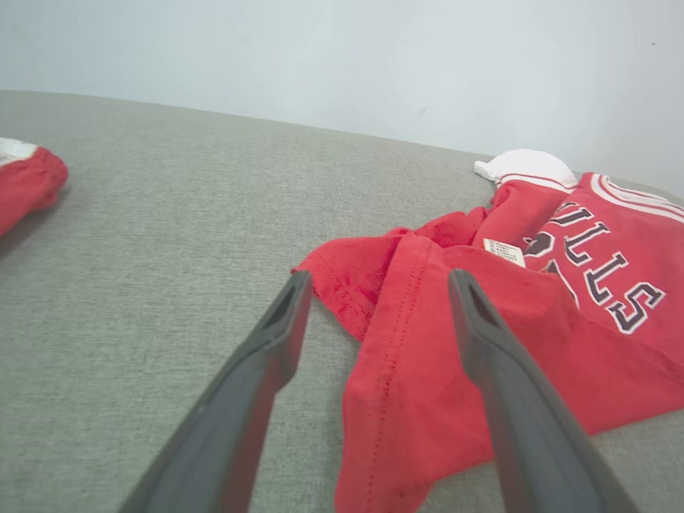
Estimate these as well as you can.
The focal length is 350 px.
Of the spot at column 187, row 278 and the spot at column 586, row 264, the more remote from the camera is the spot at column 586, row 264.
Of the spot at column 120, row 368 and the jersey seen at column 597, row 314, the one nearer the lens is the spot at column 120, row 368.
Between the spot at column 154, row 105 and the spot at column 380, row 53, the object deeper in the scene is the spot at column 380, row 53.
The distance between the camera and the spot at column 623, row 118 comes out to 0.621 m.
